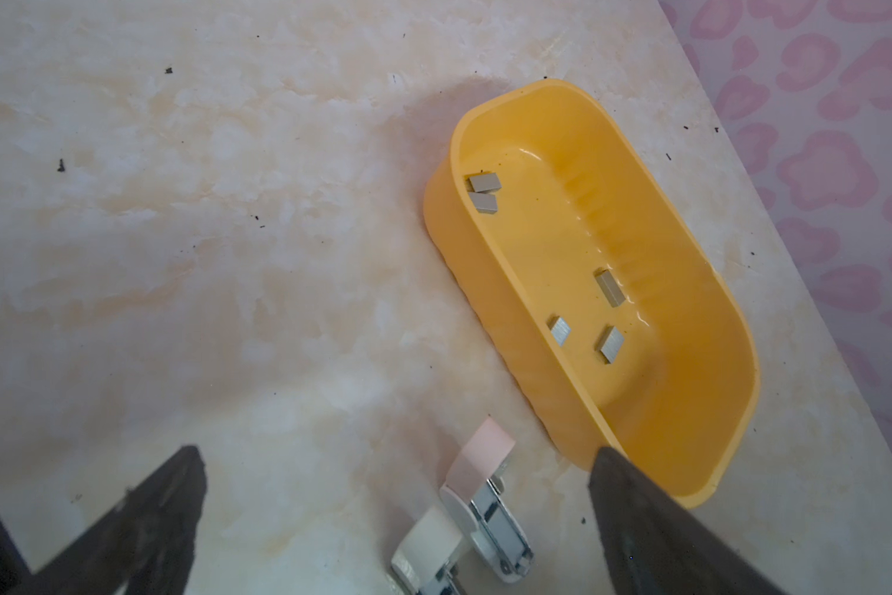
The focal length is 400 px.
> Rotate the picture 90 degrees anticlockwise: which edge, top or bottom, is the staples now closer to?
Top.
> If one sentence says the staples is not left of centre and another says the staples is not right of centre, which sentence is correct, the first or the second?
The first.
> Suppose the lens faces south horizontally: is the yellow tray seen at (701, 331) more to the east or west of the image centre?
West.
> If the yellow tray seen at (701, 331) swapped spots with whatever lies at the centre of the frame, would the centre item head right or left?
Right.
